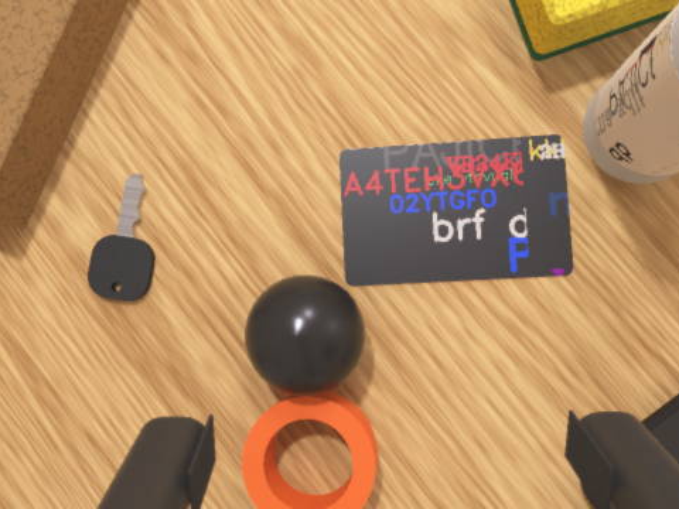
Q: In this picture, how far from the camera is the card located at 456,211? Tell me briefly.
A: Roughly 240 mm from the viewpoint.
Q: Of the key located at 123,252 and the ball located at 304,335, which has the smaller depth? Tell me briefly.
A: the ball
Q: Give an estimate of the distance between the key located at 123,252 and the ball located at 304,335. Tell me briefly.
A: Somewhere around 94 mm.
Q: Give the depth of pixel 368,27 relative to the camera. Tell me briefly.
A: About 250 mm.
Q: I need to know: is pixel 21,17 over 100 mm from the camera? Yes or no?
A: Yes
